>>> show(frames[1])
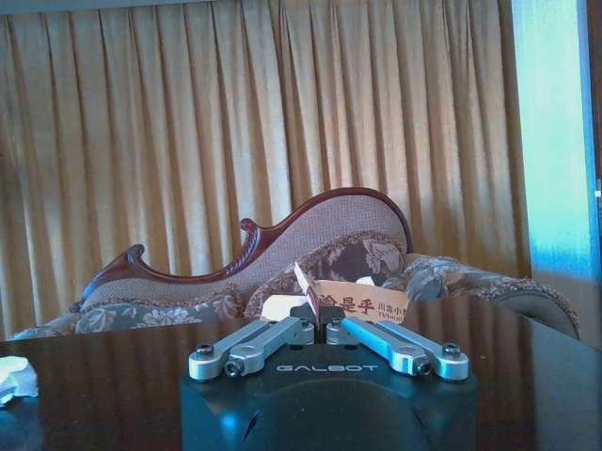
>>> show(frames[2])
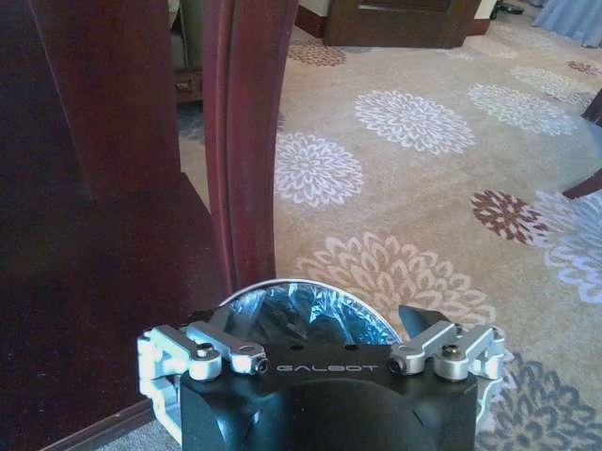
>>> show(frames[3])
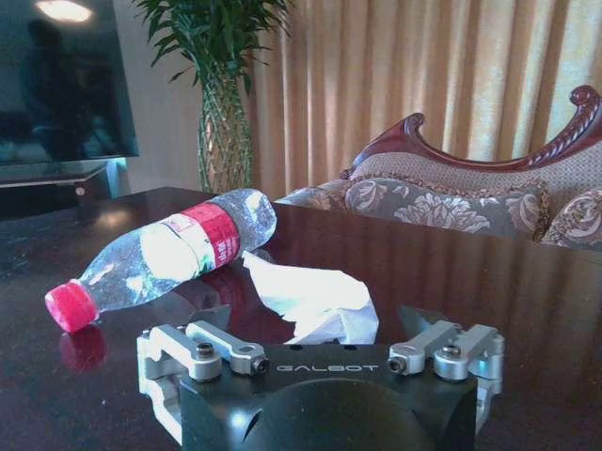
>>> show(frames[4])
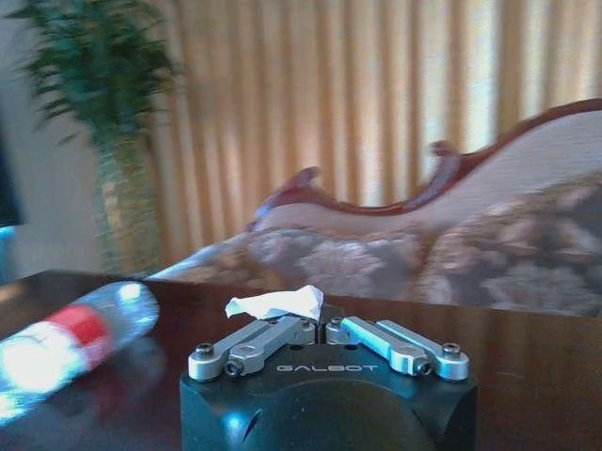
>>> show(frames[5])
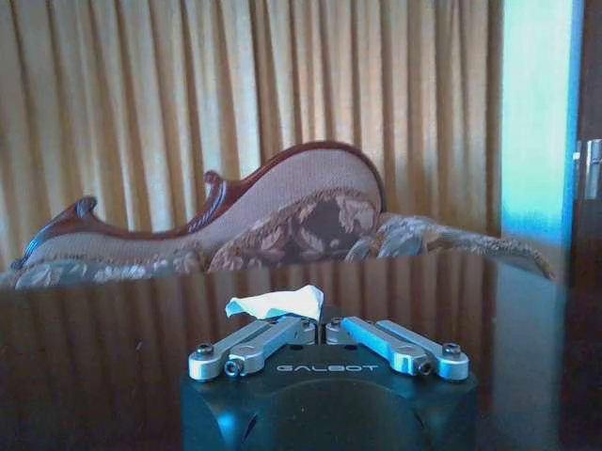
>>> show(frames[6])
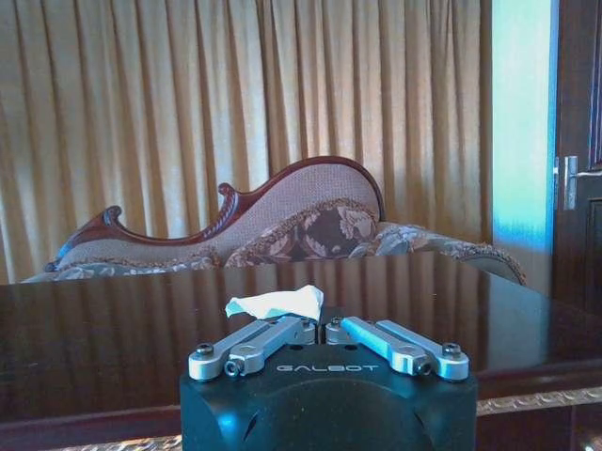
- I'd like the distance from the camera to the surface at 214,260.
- approx. 169 cm
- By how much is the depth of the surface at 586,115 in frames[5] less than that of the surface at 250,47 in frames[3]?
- 43 cm
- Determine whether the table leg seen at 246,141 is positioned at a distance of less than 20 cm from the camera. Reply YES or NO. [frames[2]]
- NO
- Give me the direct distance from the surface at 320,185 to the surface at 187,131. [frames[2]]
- approx. 41 cm
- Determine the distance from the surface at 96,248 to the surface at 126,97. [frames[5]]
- approx. 97 cm
